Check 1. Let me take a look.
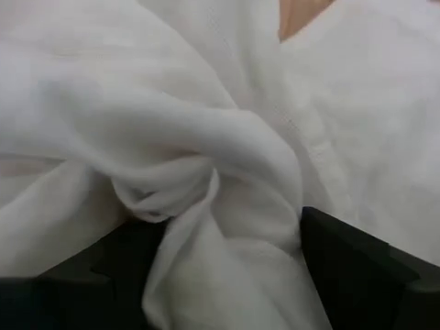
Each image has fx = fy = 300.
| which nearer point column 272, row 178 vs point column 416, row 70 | point column 272, row 178 |
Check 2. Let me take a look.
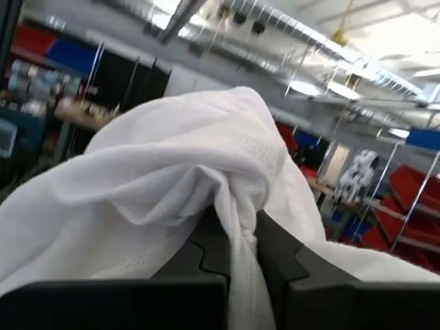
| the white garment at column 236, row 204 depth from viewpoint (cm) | 9.4 |
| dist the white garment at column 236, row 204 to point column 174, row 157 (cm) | 2.5 |
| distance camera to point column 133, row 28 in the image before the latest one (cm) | 11.1 |
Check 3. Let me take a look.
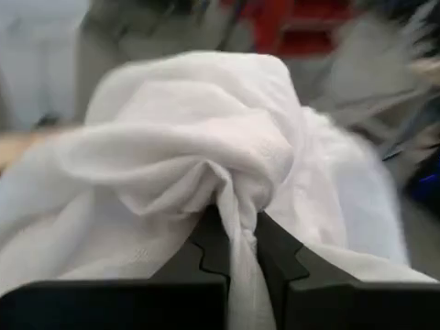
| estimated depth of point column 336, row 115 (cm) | 277.9 |
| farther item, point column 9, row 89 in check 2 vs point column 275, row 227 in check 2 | point column 9, row 89 in check 2 |
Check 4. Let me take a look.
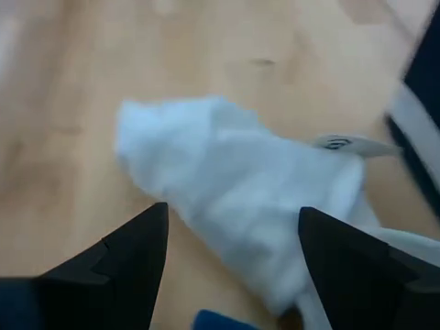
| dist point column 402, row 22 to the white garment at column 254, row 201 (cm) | 26.2 |
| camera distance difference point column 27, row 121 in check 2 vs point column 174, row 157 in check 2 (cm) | 217.0 |
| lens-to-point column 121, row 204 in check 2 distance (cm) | 10.2 |
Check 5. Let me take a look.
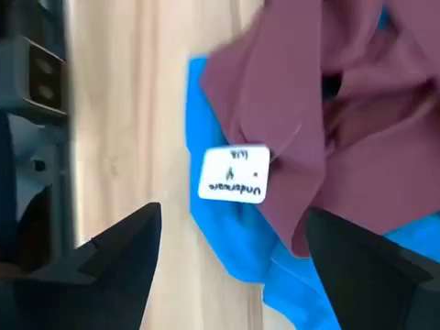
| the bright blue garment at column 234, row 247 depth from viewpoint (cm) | 20.1 |
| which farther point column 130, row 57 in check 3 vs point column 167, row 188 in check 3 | point column 130, row 57 in check 3 |
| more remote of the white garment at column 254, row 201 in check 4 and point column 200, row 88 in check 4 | point column 200, row 88 in check 4 |
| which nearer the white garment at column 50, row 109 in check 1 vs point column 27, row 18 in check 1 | white garment at column 50, row 109 in check 1 |
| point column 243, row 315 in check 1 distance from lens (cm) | 8.4 |
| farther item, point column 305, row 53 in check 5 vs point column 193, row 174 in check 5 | point column 193, row 174 in check 5 |
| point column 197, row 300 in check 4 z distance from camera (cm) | 12.5 |
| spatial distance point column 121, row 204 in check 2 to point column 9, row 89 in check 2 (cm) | 269.5 |
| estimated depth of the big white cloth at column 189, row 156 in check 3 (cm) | 9.6 |
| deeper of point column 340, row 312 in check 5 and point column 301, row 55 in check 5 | point column 301, row 55 in check 5 |
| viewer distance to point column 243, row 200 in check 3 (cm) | 9.4 |
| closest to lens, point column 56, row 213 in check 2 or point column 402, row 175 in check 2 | point column 56, row 213 in check 2 |
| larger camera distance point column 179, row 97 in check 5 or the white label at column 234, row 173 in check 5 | point column 179, row 97 in check 5 |
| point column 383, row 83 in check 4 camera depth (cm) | 22.5 |
